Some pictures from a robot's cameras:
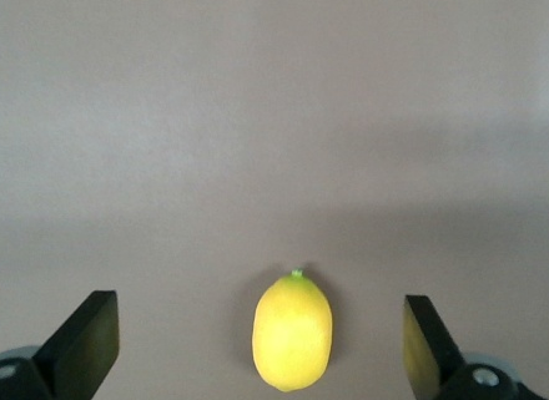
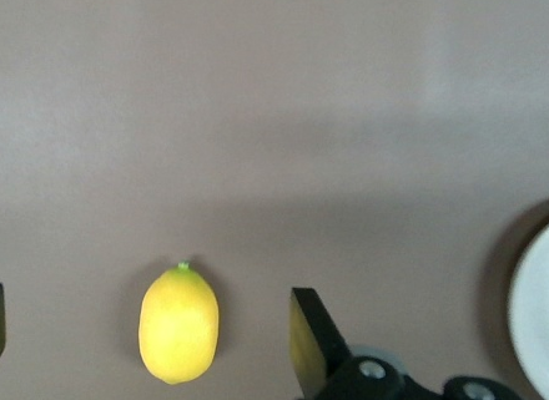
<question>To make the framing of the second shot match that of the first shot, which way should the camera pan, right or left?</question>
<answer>Left.</answer>
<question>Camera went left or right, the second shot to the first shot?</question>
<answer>Left.</answer>
